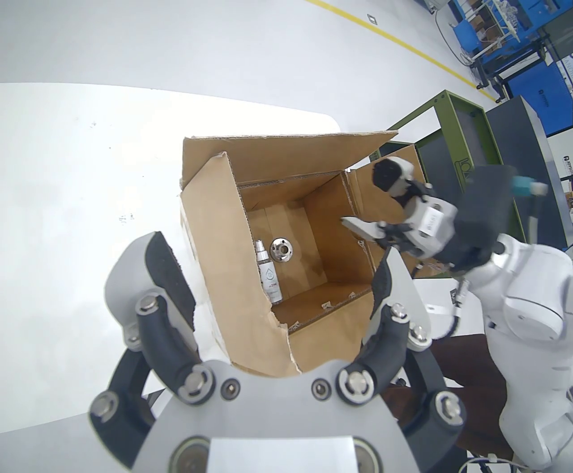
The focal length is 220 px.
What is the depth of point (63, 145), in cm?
35.8
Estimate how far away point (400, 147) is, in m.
1.125
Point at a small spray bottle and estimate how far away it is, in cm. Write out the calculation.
Location: (269, 278)
Endpoints: (258, 239), (275, 303)
Size in pixels = √((275 − 258)² + (303 − 239)²) = 66 px
Physical size ≈ 14.1 cm
Depth = focal length × physical size ÷ size in pixels = 220 × 14.1 ÷ 66 = 47.0 cm
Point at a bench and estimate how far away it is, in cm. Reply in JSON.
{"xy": [67, 179], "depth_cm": 35.5}
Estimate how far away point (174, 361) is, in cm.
6.2
